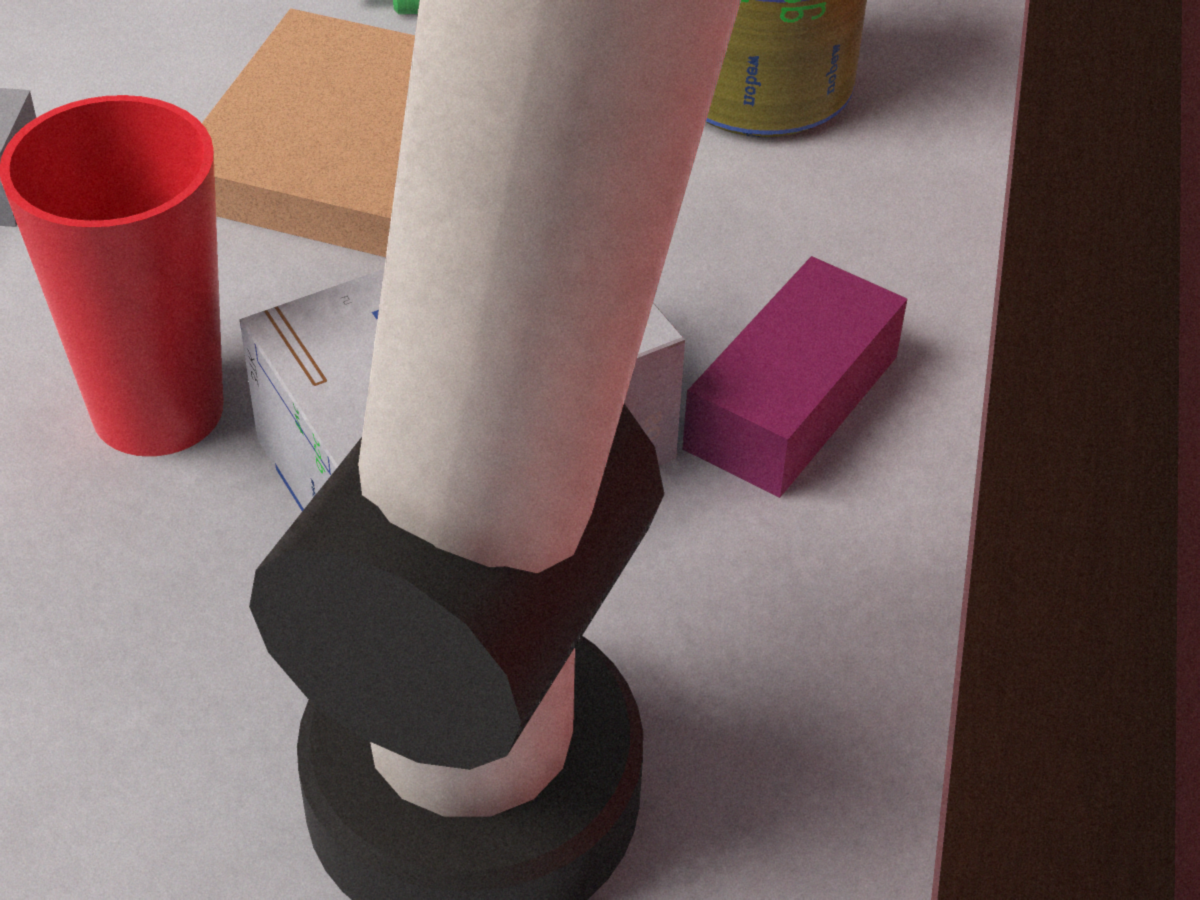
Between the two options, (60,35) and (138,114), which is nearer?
(138,114)

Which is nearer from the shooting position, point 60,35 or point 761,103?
point 761,103

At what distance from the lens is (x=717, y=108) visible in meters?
0.800

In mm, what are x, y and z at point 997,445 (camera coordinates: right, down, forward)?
(341, -4, 1675)

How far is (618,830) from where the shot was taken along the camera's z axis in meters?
0.554

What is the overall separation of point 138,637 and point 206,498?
0.061m

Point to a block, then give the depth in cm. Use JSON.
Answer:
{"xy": [793, 375], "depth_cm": 67.3}

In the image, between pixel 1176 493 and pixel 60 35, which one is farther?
pixel 1176 493

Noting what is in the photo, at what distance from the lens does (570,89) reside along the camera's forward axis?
1.136 ft

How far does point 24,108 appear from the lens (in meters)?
0.760

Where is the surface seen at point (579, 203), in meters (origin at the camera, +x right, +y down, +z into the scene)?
(-0.004, -0.046, 0.368)

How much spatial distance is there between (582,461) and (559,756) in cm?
13.5

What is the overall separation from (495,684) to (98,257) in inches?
8.78

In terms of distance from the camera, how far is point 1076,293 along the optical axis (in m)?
1.811

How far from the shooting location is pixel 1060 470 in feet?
5.435

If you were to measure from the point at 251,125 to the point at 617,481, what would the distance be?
0.341 m

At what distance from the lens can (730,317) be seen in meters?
0.736

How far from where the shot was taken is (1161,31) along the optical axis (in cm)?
210.2
